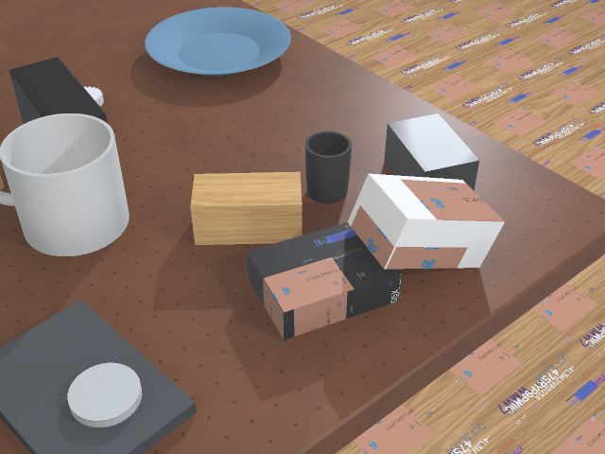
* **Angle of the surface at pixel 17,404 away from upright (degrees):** 90
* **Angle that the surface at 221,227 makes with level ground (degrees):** 90
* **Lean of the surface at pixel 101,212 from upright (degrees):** 0
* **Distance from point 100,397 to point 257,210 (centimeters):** 19
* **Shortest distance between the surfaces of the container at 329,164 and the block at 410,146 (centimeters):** 4
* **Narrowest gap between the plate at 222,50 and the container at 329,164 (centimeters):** 17
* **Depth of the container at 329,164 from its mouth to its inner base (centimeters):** 5
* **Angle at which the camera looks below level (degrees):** 40
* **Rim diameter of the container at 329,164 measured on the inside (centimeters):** 3
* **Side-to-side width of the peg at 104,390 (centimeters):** 4
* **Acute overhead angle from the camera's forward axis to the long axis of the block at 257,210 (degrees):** 88
